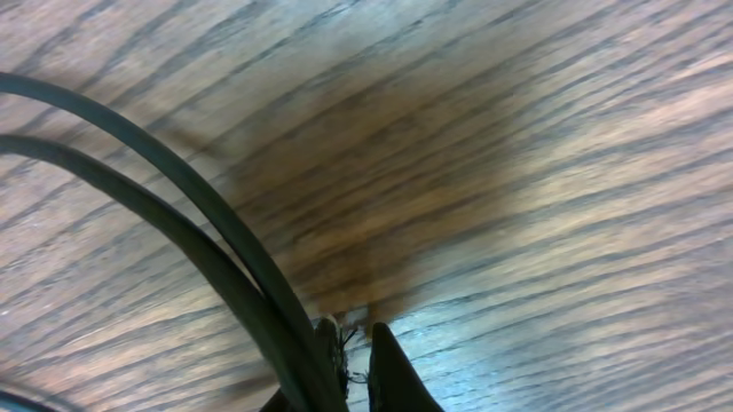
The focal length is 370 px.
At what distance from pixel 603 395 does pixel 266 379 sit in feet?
0.319

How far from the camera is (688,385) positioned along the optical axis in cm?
10.4

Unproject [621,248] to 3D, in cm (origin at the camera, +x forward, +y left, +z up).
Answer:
(9.3, -6.5, -1.1)

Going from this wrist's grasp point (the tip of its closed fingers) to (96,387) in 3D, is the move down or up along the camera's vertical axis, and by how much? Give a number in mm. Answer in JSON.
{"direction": "down", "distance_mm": 20}

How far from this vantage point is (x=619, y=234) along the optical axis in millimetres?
92

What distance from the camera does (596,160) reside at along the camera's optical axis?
0.087 m

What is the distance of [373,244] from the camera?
9.4 centimetres

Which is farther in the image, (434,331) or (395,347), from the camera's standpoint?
(434,331)

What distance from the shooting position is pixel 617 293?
0.096 m

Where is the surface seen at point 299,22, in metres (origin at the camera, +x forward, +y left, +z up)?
(0.080, 0.014, 0.039)

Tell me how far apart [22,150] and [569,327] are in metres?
0.146

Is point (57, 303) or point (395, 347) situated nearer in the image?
point (395, 347)

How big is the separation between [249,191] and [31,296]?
0.070 m

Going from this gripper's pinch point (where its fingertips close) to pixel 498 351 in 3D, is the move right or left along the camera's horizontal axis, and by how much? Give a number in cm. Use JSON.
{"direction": "right", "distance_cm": 3.8}

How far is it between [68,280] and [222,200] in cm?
5.2

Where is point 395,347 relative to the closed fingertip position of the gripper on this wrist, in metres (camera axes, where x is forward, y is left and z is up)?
(-0.018, -0.007, 0.005)

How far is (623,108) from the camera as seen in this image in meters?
0.083

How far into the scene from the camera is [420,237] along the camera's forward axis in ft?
0.307

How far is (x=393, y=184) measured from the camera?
0.090 metres

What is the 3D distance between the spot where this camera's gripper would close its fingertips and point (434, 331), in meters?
0.021

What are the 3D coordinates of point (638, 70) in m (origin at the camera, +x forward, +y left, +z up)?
(0.081, -0.060, 0.029)

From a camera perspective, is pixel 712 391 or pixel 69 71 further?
pixel 712 391

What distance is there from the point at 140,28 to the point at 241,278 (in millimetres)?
60

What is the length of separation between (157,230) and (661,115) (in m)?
0.124

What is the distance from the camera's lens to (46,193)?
3.65 inches
